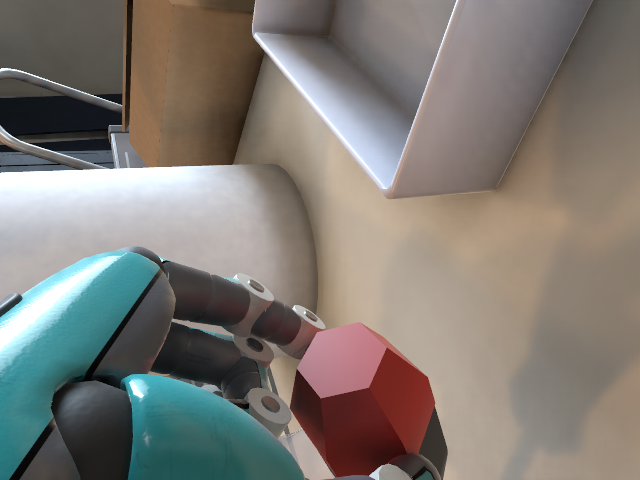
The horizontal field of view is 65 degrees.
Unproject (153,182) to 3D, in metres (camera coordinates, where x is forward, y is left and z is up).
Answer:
(0.268, 0.089, 0.031)

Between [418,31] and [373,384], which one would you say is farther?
[418,31]

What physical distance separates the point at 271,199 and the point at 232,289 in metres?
0.182

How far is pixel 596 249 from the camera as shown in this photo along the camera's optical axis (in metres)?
0.128

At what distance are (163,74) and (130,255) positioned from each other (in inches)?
10.34

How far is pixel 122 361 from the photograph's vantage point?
0.063 meters

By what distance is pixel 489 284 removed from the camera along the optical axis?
163mm

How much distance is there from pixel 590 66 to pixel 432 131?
42 mm

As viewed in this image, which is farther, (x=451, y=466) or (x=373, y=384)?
(x=451, y=466)

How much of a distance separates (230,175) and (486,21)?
0.199m

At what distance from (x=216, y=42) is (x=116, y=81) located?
12.585ft

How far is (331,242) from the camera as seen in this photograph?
0.262 metres

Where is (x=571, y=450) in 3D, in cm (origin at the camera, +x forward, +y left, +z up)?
(14.1, -7.1, -5.9)

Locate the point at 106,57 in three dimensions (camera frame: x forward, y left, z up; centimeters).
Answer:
(351.7, 150.4, 128.5)

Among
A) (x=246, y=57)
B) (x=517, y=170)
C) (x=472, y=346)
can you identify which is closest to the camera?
(x=517, y=170)

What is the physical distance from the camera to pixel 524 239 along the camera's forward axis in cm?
14.8

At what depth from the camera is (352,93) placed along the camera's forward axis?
19.0cm

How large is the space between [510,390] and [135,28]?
29.7 centimetres

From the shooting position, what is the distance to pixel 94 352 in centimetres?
6.0

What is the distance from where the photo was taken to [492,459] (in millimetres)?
170

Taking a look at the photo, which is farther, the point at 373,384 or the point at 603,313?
the point at 603,313

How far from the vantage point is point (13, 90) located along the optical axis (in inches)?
137.26

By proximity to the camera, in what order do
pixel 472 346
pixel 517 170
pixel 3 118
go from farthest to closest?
pixel 3 118 > pixel 472 346 > pixel 517 170
